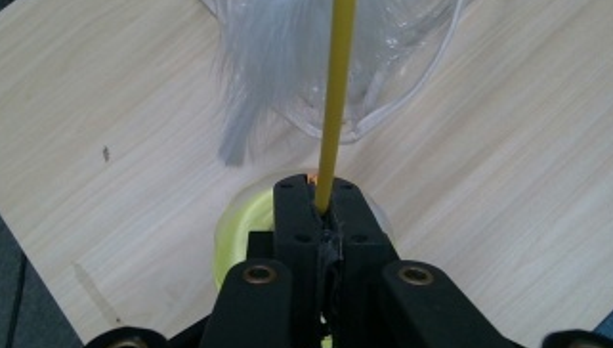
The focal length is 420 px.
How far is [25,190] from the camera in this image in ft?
1.21

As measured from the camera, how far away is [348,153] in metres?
0.37

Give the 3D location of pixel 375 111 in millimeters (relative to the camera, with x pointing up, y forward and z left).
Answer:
(56, 385, -62)

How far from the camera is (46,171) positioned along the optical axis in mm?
375

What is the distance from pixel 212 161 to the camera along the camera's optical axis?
0.38 m

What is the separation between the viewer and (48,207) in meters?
0.36

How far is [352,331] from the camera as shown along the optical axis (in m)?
0.08

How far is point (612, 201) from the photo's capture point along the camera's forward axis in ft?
1.18

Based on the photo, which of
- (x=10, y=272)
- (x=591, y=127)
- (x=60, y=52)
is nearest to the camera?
(x=591, y=127)

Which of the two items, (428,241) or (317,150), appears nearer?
(428,241)

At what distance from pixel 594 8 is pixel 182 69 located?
0.40 meters

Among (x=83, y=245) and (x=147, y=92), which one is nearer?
(x=83, y=245)

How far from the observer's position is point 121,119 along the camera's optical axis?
38.9 cm

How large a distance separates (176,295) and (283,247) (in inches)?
11.36

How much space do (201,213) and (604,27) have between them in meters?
0.41

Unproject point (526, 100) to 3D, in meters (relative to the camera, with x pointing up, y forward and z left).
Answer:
(0.065, 0.386, -0.195)

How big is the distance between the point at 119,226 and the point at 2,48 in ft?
0.79

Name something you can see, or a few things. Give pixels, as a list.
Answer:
- yellow wand (340,75)
- feather (268,44)
